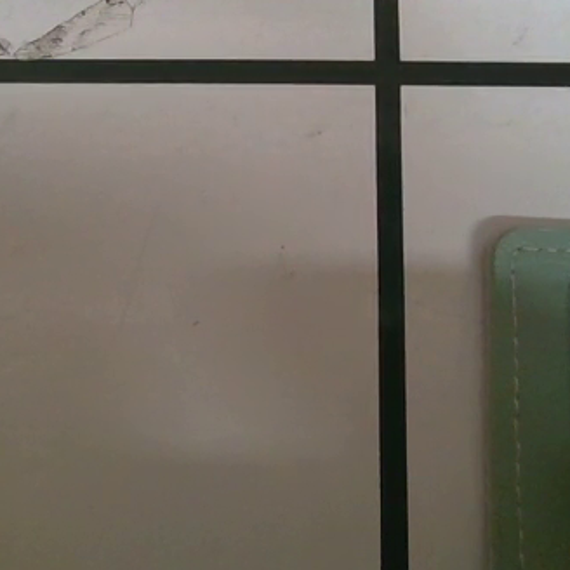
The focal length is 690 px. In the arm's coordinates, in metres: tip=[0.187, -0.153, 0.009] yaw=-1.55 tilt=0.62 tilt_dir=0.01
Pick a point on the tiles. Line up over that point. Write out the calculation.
Tiles: pixel (87, 318)
Where the gripper would land: (248, 457)
Error right in the image ≈ -0.025 m
Error up in the image ≈ 0.021 m
Image right, in the arm's axes = (cos(yaw), sin(yaw)) = (cos(-1.55), sin(-1.55)) = (0.021, -1.000)
Image up, in the arm's axes = (-sin(yaw), cos(yaw)) = (1.000, 0.021)
Move = error right · image right + error up · image up = -0.025 · (0.021, -1.000) + 0.021 · (1.000, 0.021) = (0.020, 0.025) m
New position = tip + move = (0.187, -0.153) + (0.020, 0.025) = (0.207, -0.128) m
Length of the move = √(0.020² + 0.025²) = 0.032 m
Lined up before moving (within 0.02 m)? 0.032 ≥ 0.02, so no
